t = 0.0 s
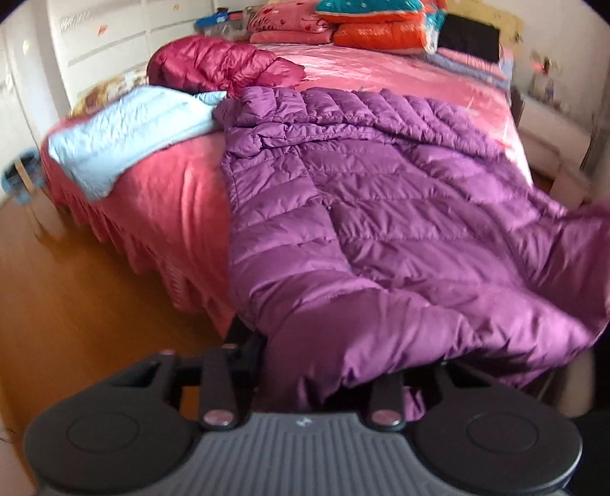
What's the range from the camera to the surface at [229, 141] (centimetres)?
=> 35.7 centimetres
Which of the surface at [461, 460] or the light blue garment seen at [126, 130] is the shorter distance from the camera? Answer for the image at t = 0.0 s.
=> The surface at [461, 460]
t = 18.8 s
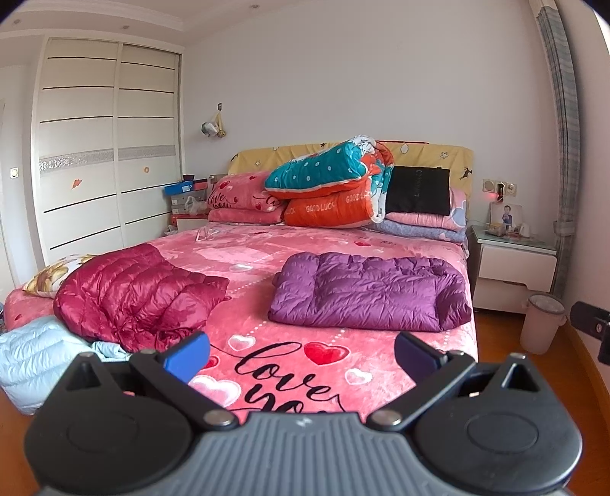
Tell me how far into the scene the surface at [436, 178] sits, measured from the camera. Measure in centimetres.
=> 139.2 centimetres
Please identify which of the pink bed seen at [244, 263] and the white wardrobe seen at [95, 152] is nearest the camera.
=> The pink bed
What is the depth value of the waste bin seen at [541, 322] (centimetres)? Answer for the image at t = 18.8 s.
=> 98.9 centimetres
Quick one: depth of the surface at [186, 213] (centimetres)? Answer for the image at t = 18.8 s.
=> 233.6 centimetres
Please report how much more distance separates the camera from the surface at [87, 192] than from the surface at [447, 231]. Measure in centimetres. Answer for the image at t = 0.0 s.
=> 15.6 centimetres
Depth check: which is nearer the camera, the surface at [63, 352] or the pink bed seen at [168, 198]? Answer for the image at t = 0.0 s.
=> The pink bed seen at [168, 198]
